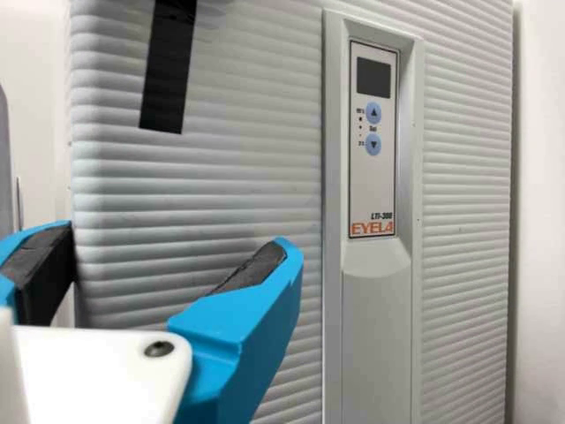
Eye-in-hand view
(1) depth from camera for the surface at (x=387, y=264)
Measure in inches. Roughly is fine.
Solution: 8 in
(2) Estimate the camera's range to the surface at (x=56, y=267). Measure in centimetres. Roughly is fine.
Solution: 11 cm
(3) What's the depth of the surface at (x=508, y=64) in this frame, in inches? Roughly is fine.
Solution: 9 in
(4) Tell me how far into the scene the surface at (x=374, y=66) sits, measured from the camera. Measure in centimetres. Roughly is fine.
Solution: 19 cm
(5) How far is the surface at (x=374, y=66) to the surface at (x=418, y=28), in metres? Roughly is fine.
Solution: 0.03 m
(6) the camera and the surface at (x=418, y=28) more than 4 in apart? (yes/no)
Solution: Yes
